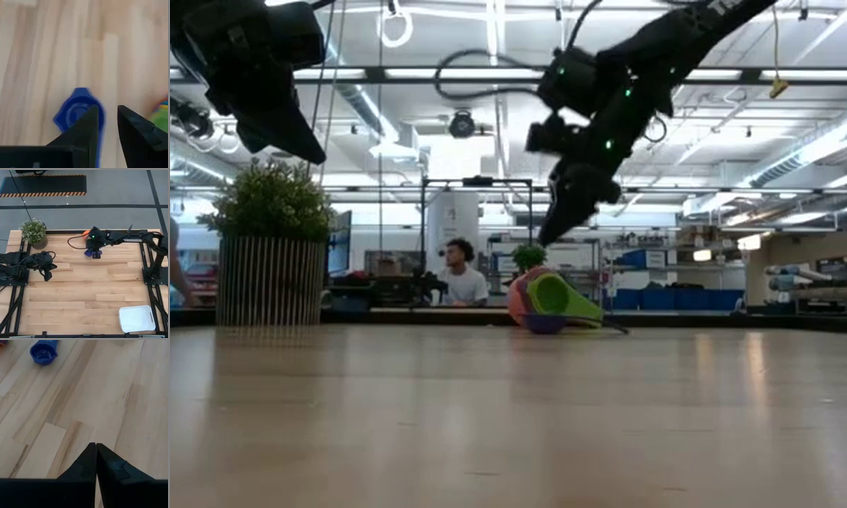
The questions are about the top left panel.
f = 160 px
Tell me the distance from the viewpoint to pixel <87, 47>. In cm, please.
Around 22.4 centimetres.
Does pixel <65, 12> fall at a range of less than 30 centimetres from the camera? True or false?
True.
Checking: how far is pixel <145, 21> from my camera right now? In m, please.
About 0.252 metres.
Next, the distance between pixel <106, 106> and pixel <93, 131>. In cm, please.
Somewhere around 14.8 centimetres.
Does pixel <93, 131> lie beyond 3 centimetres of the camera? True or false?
True.
